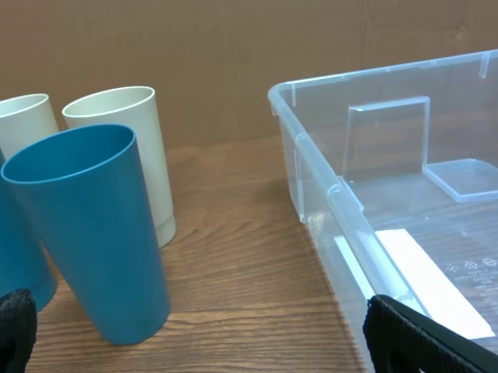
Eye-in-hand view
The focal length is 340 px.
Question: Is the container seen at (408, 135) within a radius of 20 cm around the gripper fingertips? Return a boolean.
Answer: False

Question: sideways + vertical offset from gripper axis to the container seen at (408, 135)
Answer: Right: 24.4 cm / down: 4.7 cm

